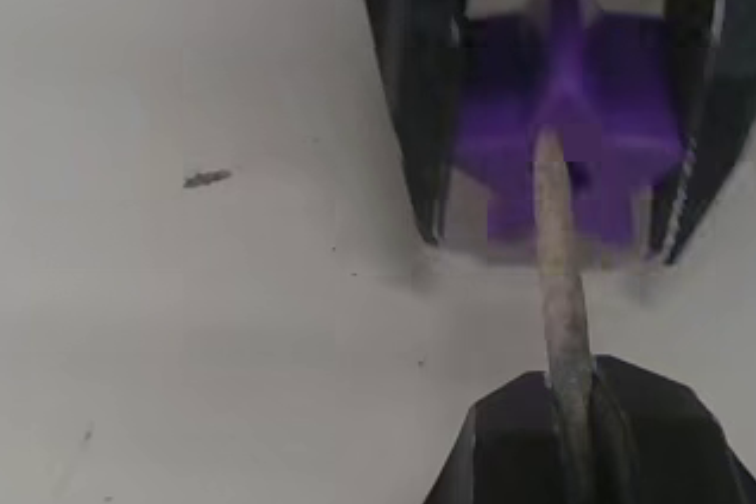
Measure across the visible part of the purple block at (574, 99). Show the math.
Physical size ≈ 2.7 cm
Edges: (464, 95), (670, 104)
Size in pixels = sqrt((670 - 464)^2 + (104 - 95)^2) = 206 px
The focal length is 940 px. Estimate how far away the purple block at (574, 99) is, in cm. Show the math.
Distance = focal length * physical size / size in pixels = 940 * 2.7 / 206 = 12.3 cm
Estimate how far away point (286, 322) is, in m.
0.136
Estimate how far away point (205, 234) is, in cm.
14.3
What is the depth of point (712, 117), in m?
0.119
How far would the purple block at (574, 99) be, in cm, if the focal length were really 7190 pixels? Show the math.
Distance = focal length * physical size / size in pixels = 7190 * 2.7 / 206 = 94.2 cm
